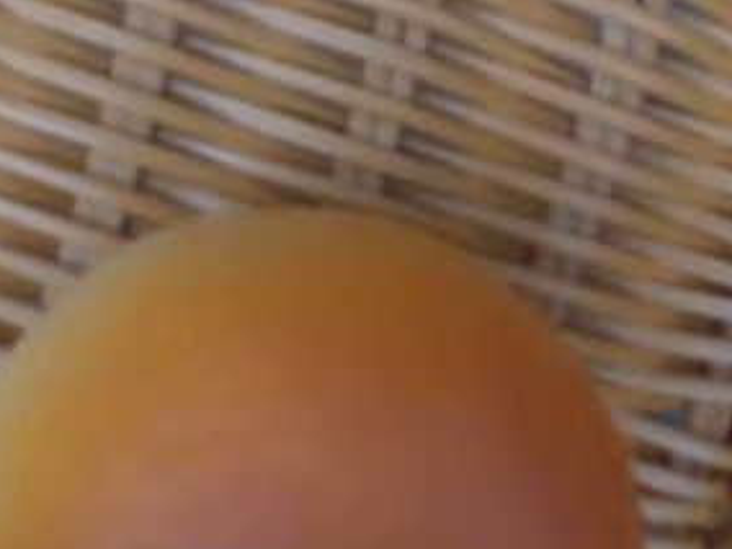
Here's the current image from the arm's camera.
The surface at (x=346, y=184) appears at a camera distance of 17.2 cm.
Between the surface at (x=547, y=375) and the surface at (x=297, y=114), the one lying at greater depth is the surface at (x=297, y=114).
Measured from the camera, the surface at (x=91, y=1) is 16.5 cm away.
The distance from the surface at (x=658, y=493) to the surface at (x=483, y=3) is 6.0 cm.
